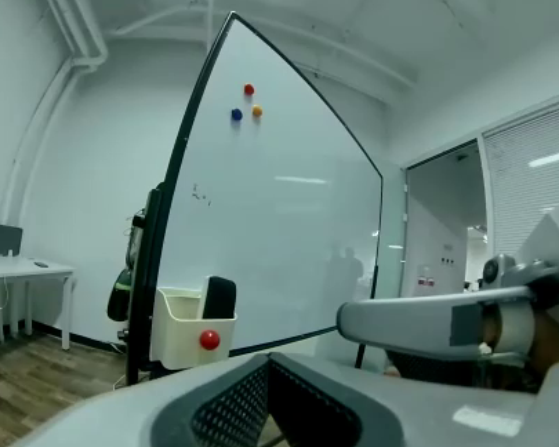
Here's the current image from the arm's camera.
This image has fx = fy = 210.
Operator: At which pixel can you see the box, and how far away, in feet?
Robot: 182,327, 0.8 ft
